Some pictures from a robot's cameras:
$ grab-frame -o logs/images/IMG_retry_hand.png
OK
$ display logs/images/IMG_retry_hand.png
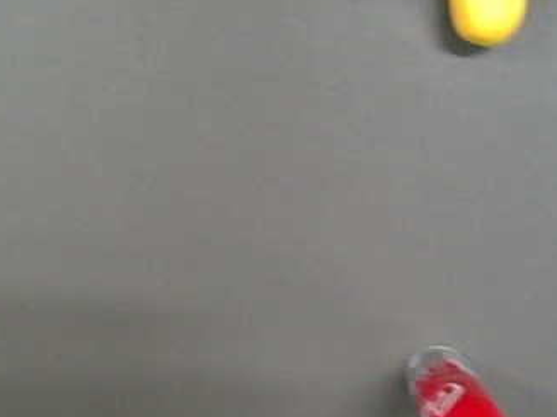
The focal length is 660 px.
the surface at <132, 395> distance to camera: 21.2 inches
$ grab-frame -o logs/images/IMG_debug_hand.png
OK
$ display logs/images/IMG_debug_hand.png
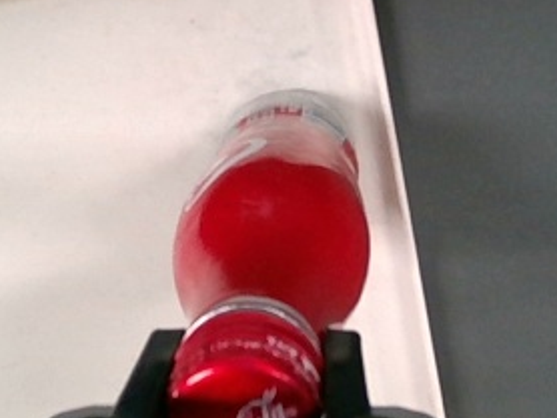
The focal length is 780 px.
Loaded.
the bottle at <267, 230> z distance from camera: 6.8 inches
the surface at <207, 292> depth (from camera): 6.6 inches
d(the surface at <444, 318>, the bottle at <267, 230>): 6.6 inches
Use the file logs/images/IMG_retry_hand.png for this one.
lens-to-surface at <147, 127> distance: 20.2 inches
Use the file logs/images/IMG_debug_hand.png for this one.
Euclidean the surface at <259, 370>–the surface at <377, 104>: 7.5 inches
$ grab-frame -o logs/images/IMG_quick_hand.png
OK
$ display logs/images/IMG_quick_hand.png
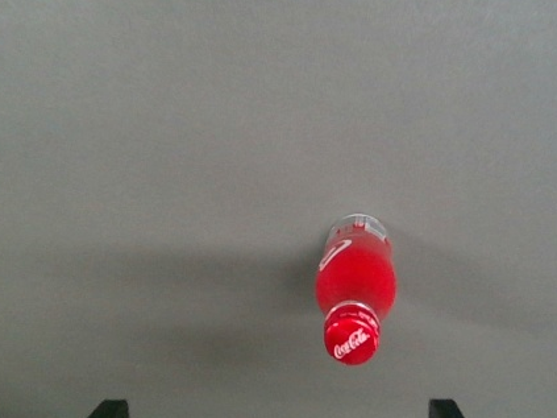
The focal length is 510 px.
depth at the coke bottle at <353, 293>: 10.6 inches
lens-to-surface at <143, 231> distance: 17.4 inches
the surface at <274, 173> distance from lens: 16.4 inches
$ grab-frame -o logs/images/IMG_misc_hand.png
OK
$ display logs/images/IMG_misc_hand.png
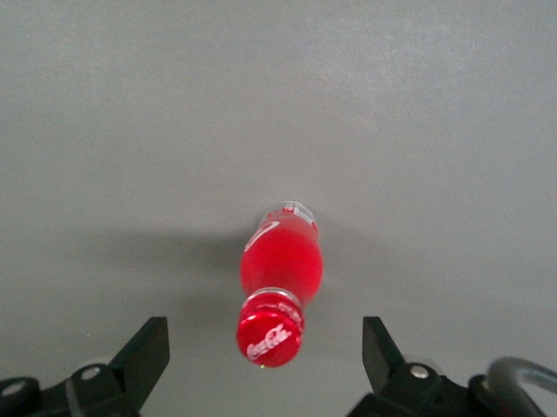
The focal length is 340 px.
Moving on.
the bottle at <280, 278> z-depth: 6.2 inches
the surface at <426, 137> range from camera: 11.4 inches
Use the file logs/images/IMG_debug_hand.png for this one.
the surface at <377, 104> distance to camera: 11.8 inches
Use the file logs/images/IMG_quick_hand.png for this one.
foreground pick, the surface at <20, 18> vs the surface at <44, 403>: The surface at <20, 18>
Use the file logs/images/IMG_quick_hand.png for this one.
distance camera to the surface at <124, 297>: 18.0 inches
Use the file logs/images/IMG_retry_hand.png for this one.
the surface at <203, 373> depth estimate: 21.1 inches
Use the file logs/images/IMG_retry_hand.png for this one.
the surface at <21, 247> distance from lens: 20.8 inches
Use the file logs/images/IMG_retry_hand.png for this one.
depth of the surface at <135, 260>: 20.7 inches
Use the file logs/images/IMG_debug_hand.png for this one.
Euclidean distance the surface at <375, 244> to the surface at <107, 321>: 4.6 inches
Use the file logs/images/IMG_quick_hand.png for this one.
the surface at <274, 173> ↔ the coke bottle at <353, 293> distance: 6.7 inches
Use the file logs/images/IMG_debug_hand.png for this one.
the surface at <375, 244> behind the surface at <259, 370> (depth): 7.4 inches
